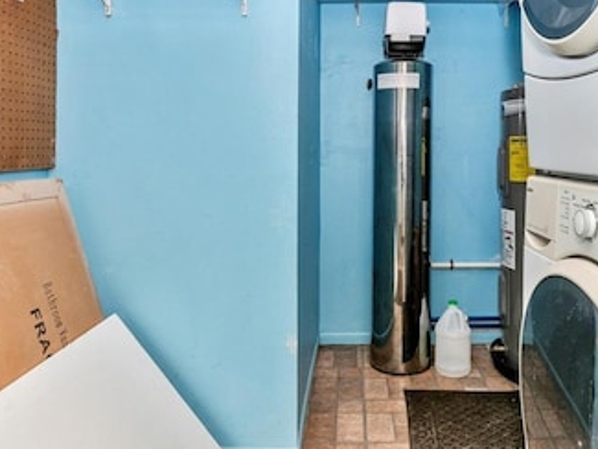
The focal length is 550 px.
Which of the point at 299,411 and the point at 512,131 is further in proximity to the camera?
the point at 512,131

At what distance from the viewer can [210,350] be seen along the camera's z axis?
176 cm

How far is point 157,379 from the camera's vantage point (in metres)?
1.61

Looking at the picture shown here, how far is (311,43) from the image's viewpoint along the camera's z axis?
7.32ft

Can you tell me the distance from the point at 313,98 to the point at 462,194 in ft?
3.16

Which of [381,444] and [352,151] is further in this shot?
[352,151]

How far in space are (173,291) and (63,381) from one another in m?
0.50

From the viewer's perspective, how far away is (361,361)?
2.65 meters

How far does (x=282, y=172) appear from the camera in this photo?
168 centimetres

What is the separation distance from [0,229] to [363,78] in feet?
6.18

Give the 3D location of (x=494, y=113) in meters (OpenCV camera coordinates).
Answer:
(0.98, -0.56, 2.71)

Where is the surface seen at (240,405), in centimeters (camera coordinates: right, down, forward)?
(-18, 56, 178)

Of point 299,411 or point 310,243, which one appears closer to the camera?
point 299,411

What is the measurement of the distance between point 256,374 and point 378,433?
543mm

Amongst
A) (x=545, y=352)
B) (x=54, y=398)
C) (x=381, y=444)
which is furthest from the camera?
(x=381, y=444)

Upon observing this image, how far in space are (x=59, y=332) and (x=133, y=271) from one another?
1.13ft

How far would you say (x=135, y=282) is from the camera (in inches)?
68.5

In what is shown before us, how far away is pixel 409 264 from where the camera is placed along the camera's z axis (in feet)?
8.09

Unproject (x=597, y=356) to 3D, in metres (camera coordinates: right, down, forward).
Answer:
(0.42, 0.18, 0.78)

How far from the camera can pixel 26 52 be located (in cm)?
151

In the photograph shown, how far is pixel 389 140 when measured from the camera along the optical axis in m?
2.42

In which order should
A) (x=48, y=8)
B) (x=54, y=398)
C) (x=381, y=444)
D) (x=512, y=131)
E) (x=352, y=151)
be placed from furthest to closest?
(x=352, y=151)
(x=512, y=131)
(x=381, y=444)
(x=48, y=8)
(x=54, y=398)

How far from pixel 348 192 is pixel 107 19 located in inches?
58.7
